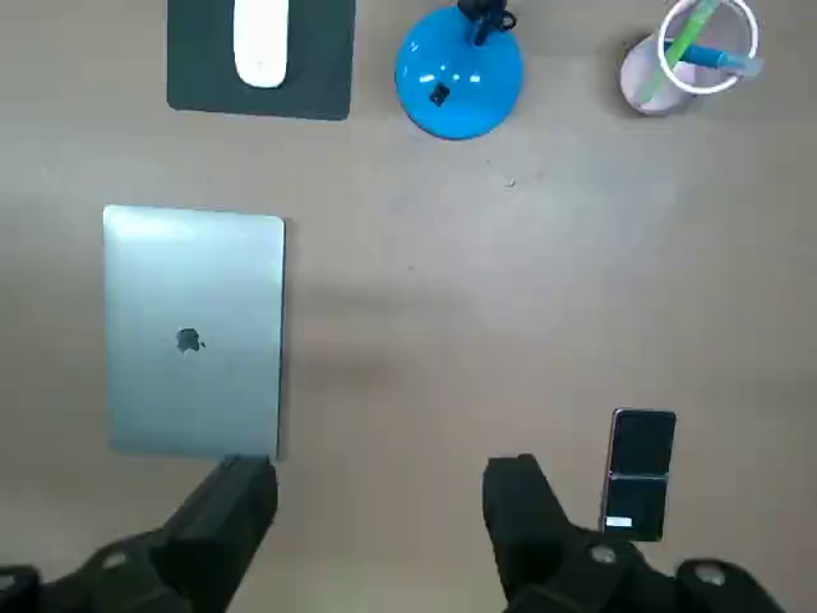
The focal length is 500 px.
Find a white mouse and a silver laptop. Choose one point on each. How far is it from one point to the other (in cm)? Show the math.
White mouse: pixel (259, 19), depth ≈ 52.0 cm
Silver laptop: pixel (194, 277), depth ≈ 57.7 cm
Gap in the image plane ≈ 28.6 cm
Depth gap = 57.7 - 52.0 = 5.7 cm
Straight-line distance = sqrt(gap in the image plane^2 + depth gap^2) = sqrt(28.6^2 + 5.7^2) = 29.2 cm
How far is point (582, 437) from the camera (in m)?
0.60
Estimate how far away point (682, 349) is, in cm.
58.0
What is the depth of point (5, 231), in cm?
57.9
